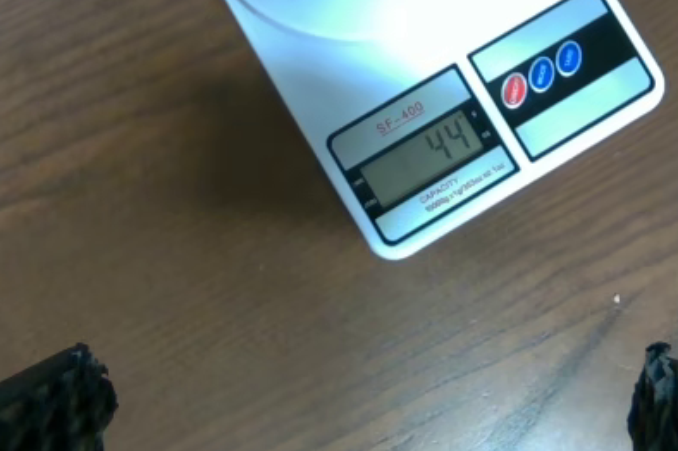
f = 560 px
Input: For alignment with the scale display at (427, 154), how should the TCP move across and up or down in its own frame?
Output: Right: 2.4 centimetres and down: 2.0 centimetres
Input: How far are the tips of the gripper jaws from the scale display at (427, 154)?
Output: Roughly 15.9 centimetres
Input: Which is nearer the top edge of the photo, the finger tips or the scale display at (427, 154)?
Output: The scale display at (427, 154)
